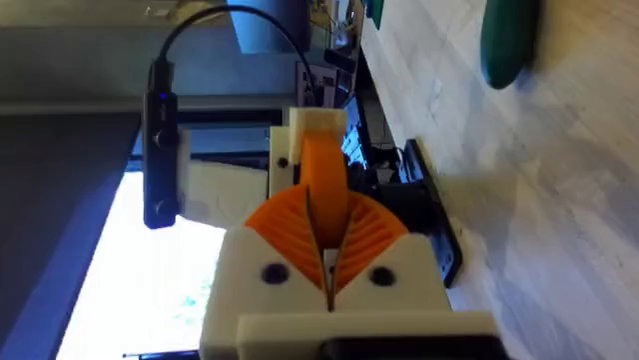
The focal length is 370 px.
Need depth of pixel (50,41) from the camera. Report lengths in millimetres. Close to 2888 millimetres.
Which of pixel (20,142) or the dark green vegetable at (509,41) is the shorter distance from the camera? The nearer one is the dark green vegetable at (509,41).
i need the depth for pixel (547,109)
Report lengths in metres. That's 0.252 metres.
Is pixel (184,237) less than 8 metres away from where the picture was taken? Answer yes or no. Yes.
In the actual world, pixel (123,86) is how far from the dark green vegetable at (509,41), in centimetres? It comes to 365.9 centimetres.
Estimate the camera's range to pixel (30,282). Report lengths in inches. About 94.9 inches from the camera.
